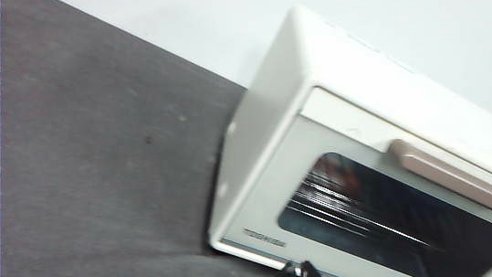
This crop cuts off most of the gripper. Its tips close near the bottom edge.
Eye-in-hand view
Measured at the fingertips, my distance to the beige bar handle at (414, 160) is 0.189 m.
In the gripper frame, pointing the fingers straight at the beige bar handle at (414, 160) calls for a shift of 0.080 m to the right and 0.021 m down.
